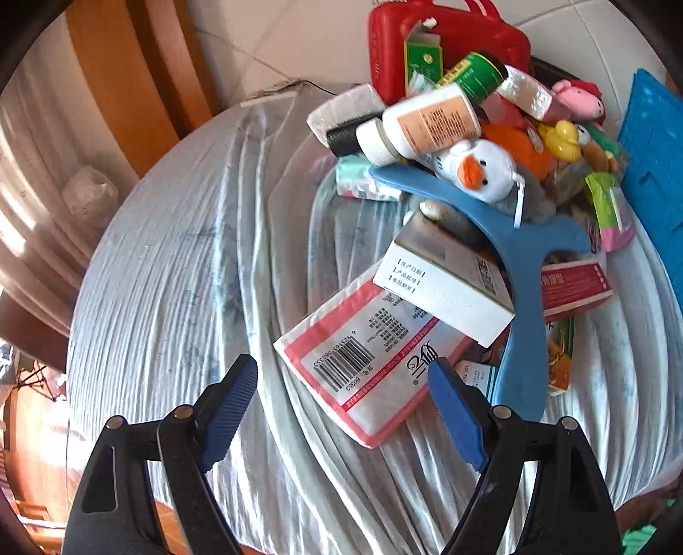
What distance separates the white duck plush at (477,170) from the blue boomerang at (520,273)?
Straight-line distance, the white duck plush at (477,170) to the blue boomerang at (520,273): 7.9 cm.
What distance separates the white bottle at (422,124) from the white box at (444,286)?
Straight-line distance, the white bottle at (422,124) to the white box at (444,286): 13.5 cm.
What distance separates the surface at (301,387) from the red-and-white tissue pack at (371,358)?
Straight-line distance, the surface at (301,387) to the red-and-white tissue pack at (371,358): 6.9 cm.
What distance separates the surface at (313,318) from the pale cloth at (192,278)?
Straight-line distance, the surface at (313,318) to the pale cloth at (192,278): 17.3 cm.
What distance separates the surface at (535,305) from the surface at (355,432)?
Straight-line distance, the surface at (535,305) to the surface at (355,432): 14.2 cm.
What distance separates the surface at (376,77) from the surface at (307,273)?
Straight-line distance, the surface at (376,77) to the surface at (307,273): 40.0 cm.
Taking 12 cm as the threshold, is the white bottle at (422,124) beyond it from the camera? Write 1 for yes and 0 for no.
1
